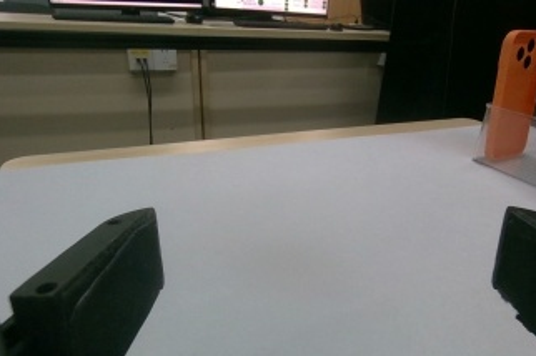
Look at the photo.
The orange phone case length (centimetres)? Number only.
15.0
